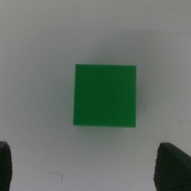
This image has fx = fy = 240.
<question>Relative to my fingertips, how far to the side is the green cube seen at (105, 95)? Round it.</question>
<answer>About 2 centimeters to the right, I think.</answer>
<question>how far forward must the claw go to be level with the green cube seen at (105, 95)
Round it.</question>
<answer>8 centimeters forward.</answer>
